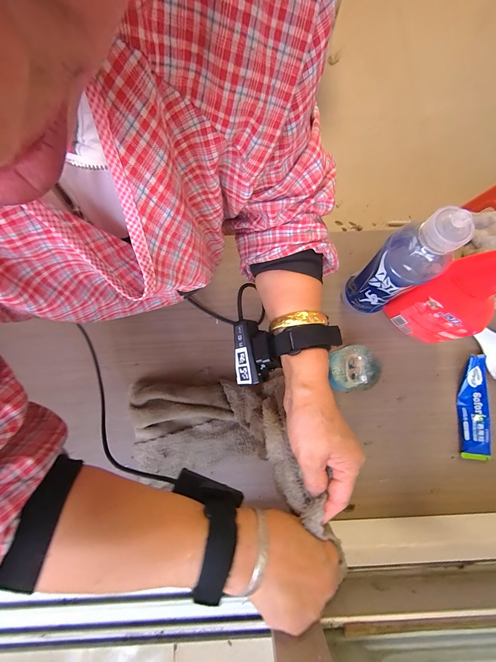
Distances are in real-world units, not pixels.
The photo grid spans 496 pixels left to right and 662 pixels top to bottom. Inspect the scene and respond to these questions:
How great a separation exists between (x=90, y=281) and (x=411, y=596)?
0.449 meters

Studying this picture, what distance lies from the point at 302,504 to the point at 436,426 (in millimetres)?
286

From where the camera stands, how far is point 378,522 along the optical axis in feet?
1.304

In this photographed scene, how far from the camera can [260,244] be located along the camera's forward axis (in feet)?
0.984

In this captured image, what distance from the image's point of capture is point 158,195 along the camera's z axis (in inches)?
6.86

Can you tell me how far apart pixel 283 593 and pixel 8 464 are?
0.225m

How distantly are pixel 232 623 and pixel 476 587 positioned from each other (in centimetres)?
27.0

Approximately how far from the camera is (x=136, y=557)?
0.658 ft

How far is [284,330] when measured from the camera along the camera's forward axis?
293 millimetres

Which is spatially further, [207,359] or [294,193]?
[207,359]

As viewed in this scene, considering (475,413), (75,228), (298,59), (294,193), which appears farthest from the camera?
(475,413)

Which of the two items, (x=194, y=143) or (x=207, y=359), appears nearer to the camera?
(x=194, y=143)

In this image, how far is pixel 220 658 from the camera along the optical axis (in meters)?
0.327

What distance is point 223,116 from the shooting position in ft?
0.541

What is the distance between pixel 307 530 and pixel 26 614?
33.0 cm

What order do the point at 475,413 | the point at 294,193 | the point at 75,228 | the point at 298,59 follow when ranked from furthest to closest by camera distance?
the point at 475,413, the point at 294,193, the point at 75,228, the point at 298,59

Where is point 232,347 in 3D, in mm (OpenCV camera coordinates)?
(-25, 27, 459)

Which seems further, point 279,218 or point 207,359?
point 207,359

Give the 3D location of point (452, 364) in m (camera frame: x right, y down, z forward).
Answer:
(0.325, 0.053, 0.456)

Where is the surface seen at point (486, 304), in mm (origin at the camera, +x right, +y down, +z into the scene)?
(267, -29, 321)

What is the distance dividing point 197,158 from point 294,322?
16.2cm

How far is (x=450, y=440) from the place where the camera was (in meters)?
0.433

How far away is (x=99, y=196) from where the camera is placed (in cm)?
21.0
